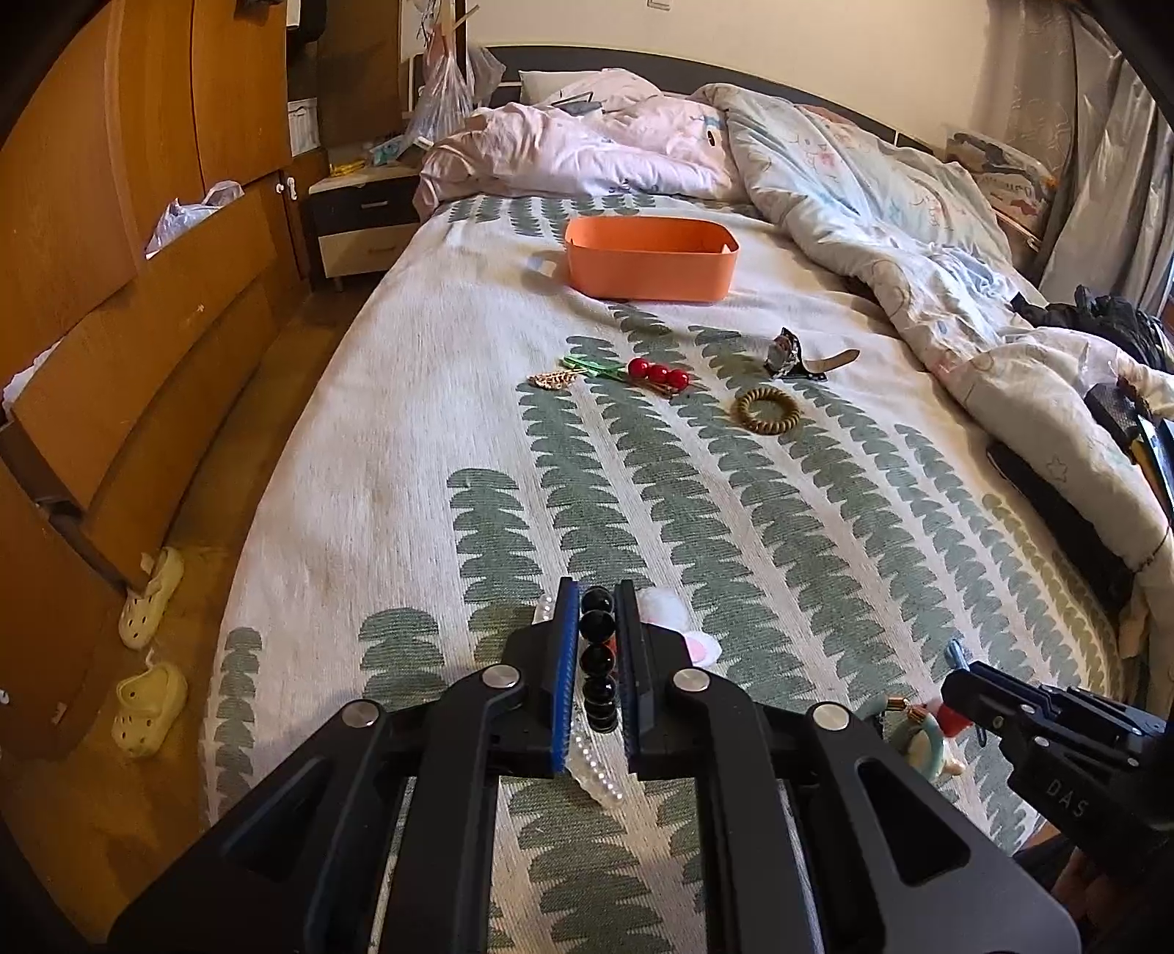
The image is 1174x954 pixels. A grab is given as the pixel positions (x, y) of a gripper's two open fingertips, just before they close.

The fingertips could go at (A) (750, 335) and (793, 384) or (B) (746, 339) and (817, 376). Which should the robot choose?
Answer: B

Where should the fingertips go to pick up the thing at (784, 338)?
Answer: [[763, 335], [803, 383]]

